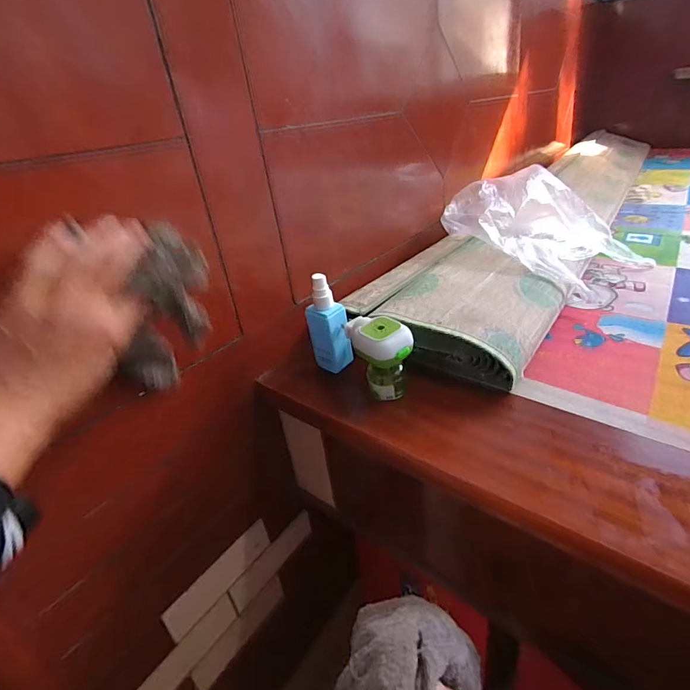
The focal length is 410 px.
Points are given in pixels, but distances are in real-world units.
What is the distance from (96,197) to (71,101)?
0.236ft

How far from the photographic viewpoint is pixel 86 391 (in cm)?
33.0

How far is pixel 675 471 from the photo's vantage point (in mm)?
335

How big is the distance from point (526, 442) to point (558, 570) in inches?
5.20

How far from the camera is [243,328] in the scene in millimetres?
495

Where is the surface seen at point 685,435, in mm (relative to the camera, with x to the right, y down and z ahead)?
(338, 88, 383)

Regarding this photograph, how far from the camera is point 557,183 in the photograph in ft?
2.287

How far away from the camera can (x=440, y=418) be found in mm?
434

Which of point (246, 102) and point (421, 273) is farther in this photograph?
point (421, 273)

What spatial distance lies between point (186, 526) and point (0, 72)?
45.0 cm

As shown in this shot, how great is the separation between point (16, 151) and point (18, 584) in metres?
0.340

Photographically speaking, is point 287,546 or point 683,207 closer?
point 287,546

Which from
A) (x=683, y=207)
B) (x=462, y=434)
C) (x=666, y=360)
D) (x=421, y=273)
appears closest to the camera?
(x=462, y=434)

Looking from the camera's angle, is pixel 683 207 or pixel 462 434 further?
pixel 683 207

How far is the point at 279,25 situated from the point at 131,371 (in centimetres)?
38.5

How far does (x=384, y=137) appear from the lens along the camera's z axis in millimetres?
581

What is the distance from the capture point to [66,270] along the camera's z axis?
31.8 cm

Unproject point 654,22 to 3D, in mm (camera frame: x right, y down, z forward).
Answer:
(1141, -1190, 1251)

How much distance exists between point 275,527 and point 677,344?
60.1 centimetres

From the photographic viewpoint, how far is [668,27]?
4.032ft

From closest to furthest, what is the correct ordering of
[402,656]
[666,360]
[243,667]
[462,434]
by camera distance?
1. [402,656]
2. [462,434]
3. [666,360]
4. [243,667]

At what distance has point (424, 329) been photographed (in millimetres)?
463

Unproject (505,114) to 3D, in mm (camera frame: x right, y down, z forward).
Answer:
(382, -546, 872)
